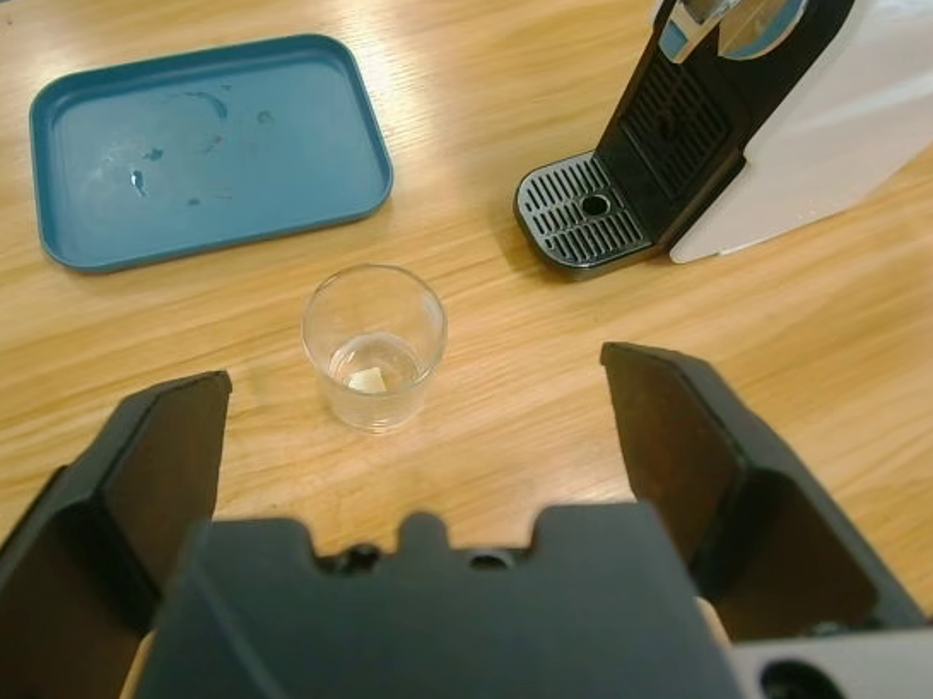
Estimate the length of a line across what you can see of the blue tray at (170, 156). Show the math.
Actual span ≈ 24.2 cm
Edge pixels: (34, 183), (372, 115)
Apparent span = √((372 - 34)² + (183 - 115)²) = 345 px
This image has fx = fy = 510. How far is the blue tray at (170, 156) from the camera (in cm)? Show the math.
Distance = focal length · actual span / apparent span = 510 · 24.2 / 345 = 35.8 cm
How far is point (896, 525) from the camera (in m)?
0.319
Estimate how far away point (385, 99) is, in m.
0.393
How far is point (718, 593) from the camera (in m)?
0.084
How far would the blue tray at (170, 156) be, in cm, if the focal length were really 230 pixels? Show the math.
Distance = focal length · actual span / apparent span = 230 · 24.2 / 345 = 16.1 cm
